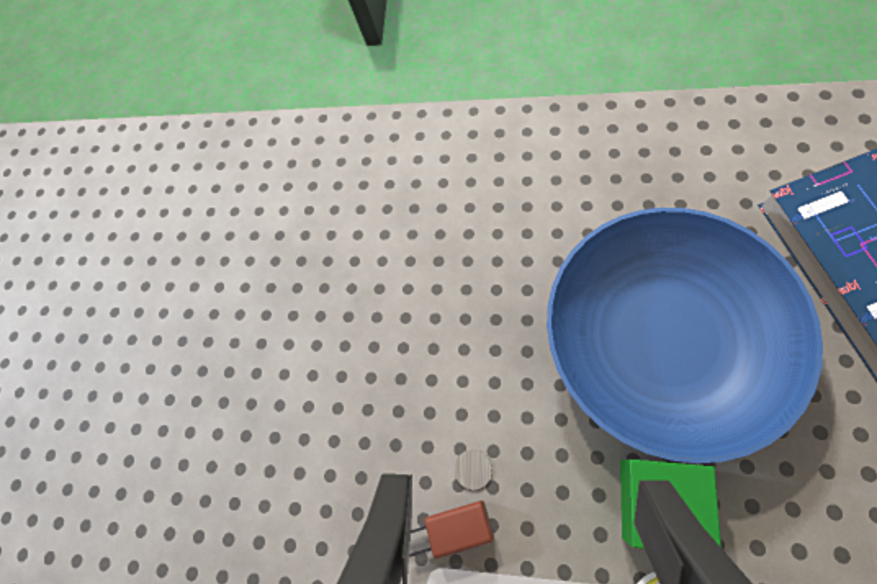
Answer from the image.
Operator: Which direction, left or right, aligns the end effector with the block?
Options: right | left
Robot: right
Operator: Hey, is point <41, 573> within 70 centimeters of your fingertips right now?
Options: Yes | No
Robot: Yes
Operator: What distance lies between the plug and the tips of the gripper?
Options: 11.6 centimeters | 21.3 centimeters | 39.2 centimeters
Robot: 21.3 centimeters
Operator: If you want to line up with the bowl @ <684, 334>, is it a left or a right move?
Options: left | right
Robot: right
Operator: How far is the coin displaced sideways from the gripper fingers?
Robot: left 0.3 centimeters
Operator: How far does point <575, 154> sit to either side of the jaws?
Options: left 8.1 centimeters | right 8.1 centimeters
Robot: right 8.1 centimeters
